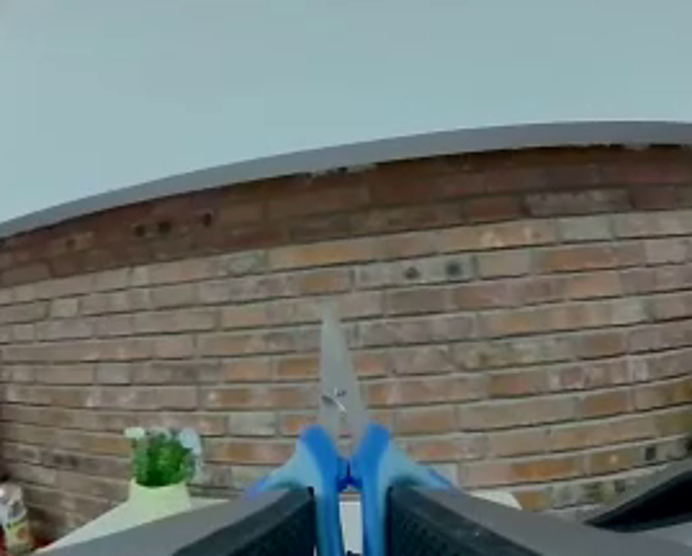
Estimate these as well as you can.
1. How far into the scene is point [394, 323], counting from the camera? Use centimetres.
I'd say 79 cm.
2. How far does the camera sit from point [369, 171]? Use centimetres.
I'd estimate 85 cm.
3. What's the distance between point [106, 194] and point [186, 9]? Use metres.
Roughly 0.51 m in a straight line.
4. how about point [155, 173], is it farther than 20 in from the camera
Yes
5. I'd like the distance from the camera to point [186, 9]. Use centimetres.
84 cm.
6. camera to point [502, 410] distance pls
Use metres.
I'd estimate 0.73 m.
